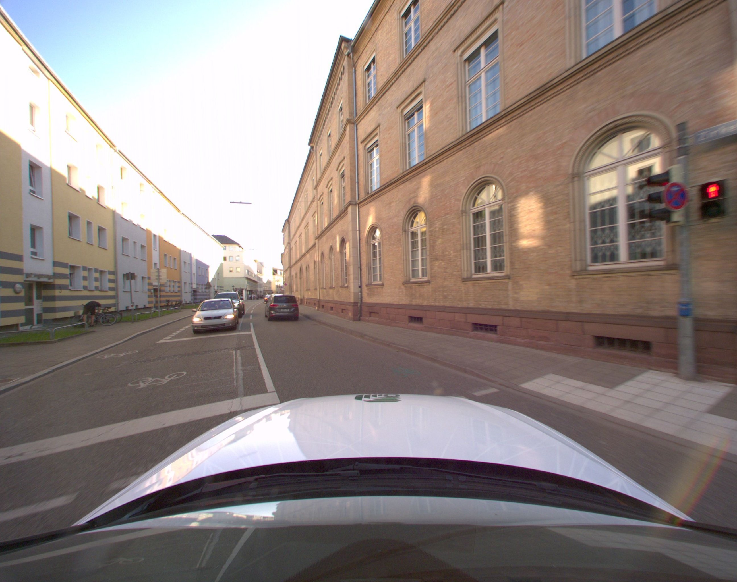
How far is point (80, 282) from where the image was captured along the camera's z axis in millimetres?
15638

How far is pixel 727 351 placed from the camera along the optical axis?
412 centimetres

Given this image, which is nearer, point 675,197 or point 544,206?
point 675,197

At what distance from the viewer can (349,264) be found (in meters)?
14.9

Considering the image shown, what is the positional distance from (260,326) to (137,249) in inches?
725

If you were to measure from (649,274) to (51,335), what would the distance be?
18368 mm

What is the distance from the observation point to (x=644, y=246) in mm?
5296

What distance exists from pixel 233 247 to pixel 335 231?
68.6 m

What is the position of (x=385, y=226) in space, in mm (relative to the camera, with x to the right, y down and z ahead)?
(533, -2696, 12071)

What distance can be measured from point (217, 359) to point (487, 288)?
7.28 m

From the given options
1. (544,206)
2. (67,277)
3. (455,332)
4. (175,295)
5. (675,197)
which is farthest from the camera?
(175,295)

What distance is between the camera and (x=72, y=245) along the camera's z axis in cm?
1480

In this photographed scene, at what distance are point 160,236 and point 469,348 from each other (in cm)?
3354

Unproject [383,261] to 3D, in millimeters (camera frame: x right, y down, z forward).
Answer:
(446, -1213, 12211)

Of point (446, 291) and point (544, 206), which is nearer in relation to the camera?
point (544, 206)

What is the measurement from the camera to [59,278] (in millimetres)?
12808

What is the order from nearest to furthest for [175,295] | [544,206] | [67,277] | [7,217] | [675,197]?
[675,197] → [544,206] → [7,217] → [67,277] → [175,295]

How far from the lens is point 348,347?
800 centimetres

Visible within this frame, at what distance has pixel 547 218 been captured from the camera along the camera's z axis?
6339 millimetres

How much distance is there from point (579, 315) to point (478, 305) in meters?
2.53

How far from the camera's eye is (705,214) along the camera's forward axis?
4.10 meters

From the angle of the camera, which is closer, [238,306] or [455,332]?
[455,332]

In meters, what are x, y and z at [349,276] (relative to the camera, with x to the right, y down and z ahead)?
(-1.35, -0.72, 15.05)
